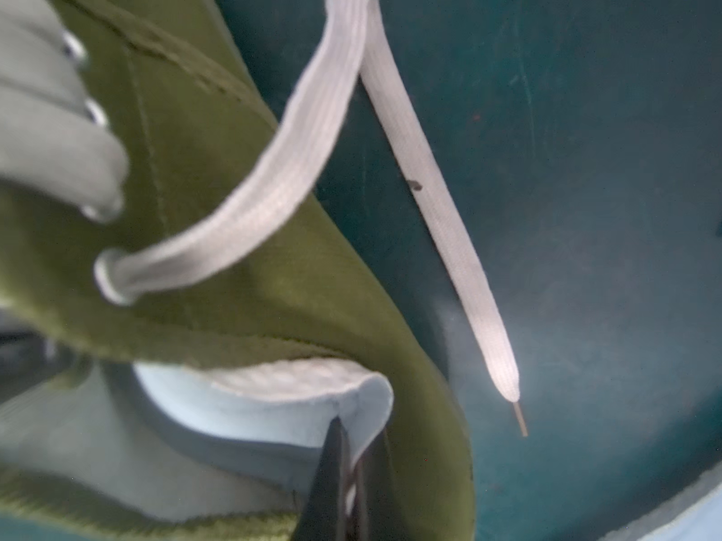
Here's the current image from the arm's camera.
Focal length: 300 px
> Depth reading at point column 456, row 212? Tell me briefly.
Somewhere near 4.8 inches.
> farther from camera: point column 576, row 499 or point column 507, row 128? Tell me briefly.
It would be point column 576, row 499.
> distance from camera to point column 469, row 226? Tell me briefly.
Maybe 4.9 inches.
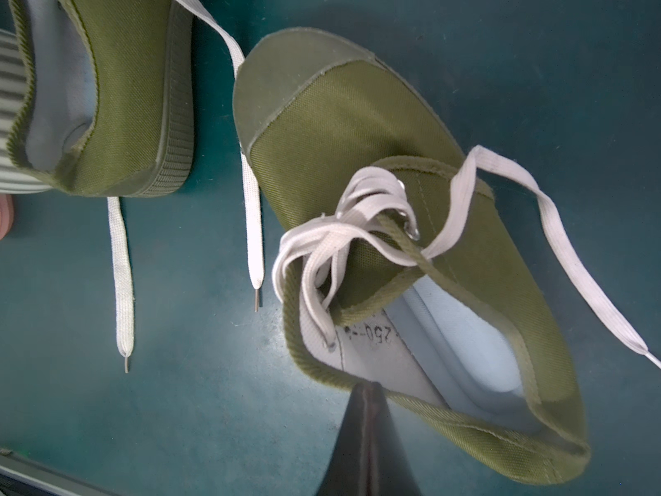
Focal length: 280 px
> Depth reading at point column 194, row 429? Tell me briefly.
Somewhere near 11.0 inches.
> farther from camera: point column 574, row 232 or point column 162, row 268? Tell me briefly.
It would be point column 162, row 268.
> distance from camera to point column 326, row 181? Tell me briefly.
Maybe 5.6 inches.
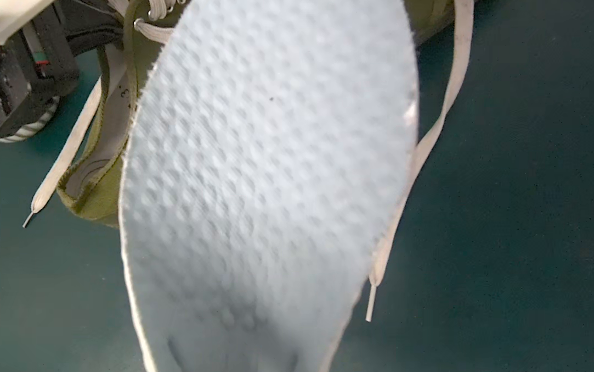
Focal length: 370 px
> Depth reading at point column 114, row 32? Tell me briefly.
Somewhere near 8.6 inches.
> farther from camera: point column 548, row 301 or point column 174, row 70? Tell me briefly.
It would be point column 548, row 301.
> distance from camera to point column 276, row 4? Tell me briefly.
Maybe 3.0 inches.
